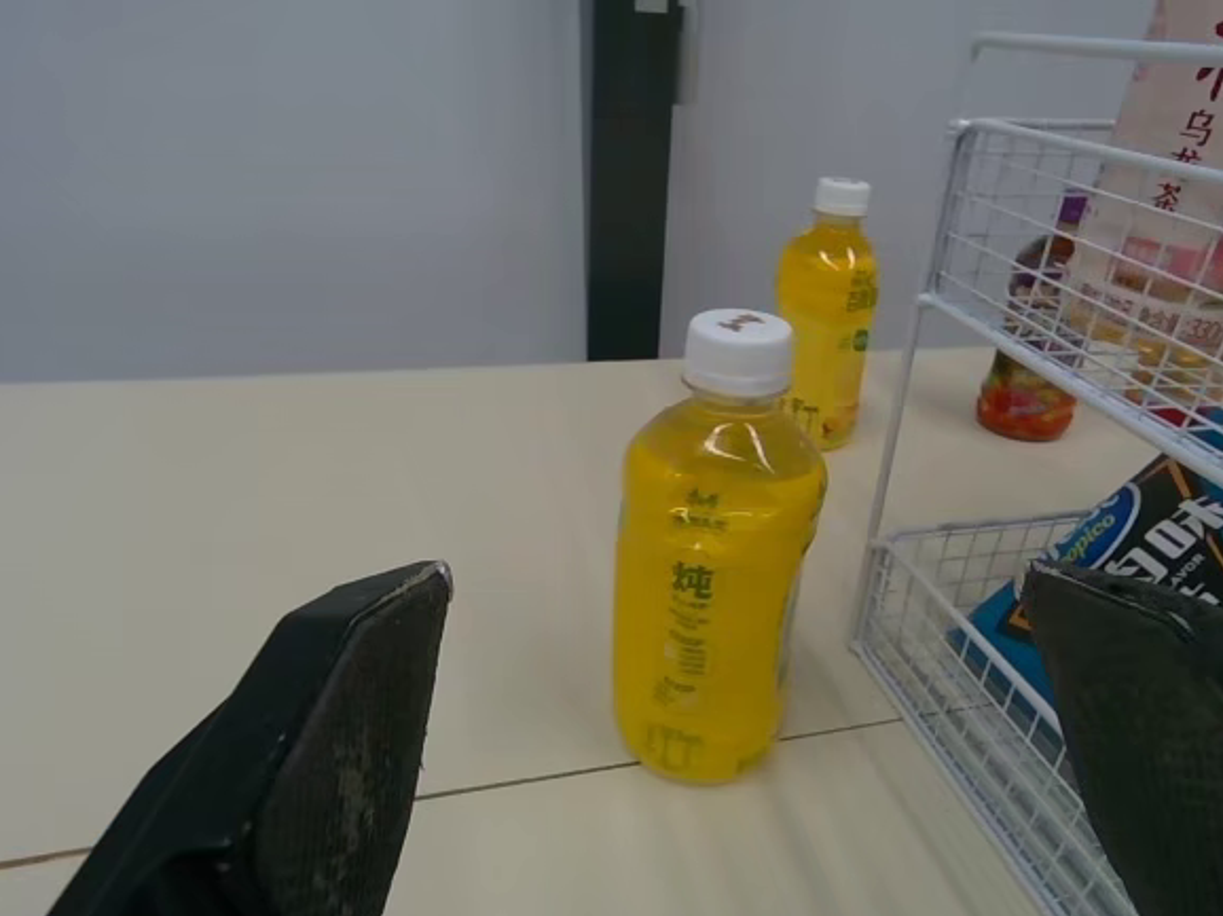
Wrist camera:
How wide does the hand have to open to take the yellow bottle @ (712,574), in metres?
0.057 m
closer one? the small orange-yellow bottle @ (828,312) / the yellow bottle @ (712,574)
the yellow bottle
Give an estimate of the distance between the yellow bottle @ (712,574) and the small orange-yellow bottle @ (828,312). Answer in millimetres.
279 mm
